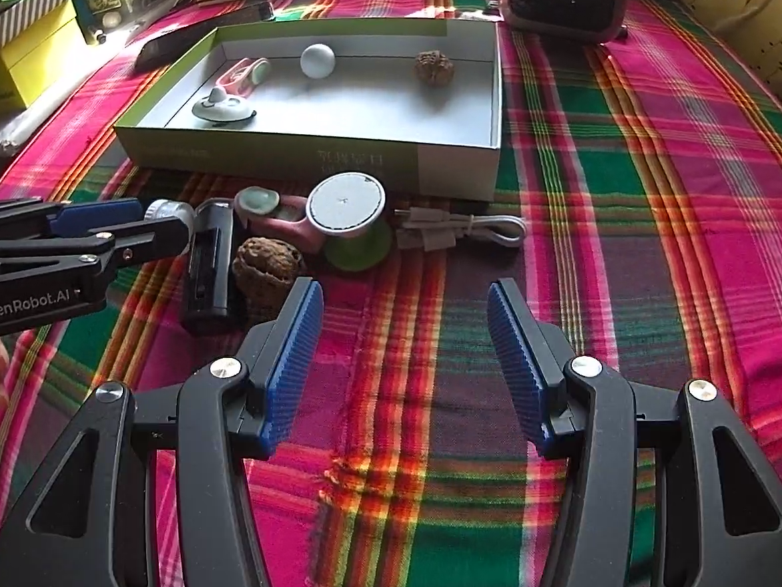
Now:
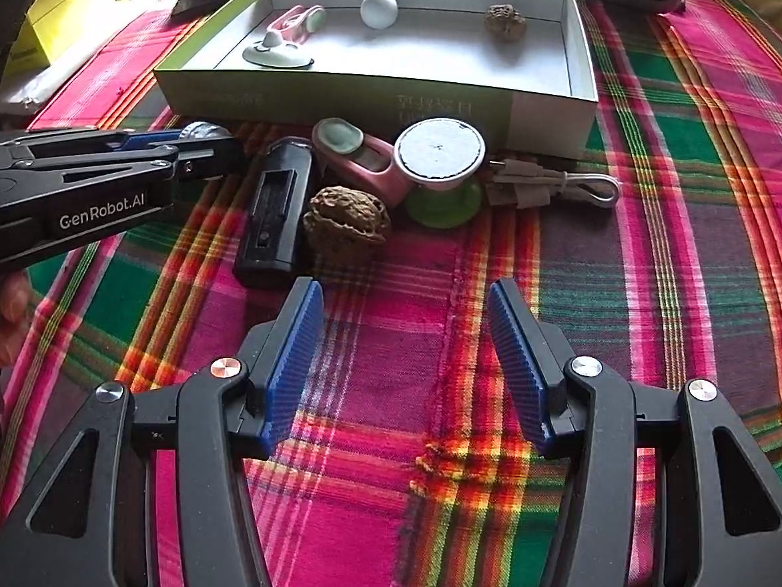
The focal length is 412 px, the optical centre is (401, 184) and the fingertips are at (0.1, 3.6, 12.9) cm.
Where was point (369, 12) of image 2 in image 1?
[308, 63]
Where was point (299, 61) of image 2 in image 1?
[243, 114]
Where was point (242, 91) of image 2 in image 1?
[189, 147]
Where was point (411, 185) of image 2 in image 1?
[323, 234]
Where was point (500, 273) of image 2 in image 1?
[405, 311]
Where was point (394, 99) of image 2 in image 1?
[315, 154]
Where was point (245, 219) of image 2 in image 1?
[187, 269]
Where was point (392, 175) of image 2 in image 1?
[309, 225]
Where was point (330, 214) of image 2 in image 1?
[254, 263]
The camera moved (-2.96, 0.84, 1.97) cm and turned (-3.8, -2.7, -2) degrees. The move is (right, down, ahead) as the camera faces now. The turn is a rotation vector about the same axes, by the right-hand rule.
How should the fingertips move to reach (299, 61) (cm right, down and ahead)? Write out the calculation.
Same point in image 1: (243, 114)
Lens distortion: too large to triangulate
Depth by eye ≈ 23.6 cm
Right of the camera ≈ -6.1 cm
Down from the camera ≈ -7.4 cm
From the fingertips = (right, down, depth) − fingertips = (-6.1, -7.4, 23.6) − (0.1, 3.6, 12.9) = (-6.2, -11.0, 10.7) cm
Between the fingers? no
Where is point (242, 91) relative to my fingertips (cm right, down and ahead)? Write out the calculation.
Same point in image 1: (189, 147)
Lens distortion: too large to triangulate
Depth by eye ≈ 20.2 cm
Right of the camera ≈ -8.4 cm
Down from the camera ≈ -4.9 cm
From the fingertips = (right, down, depth) − fingertips = (-8.4, -4.9, 20.2) − (0.1, 3.6, 12.9) = (-8.5, -8.5, 7.3) cm
Between the fingers? no
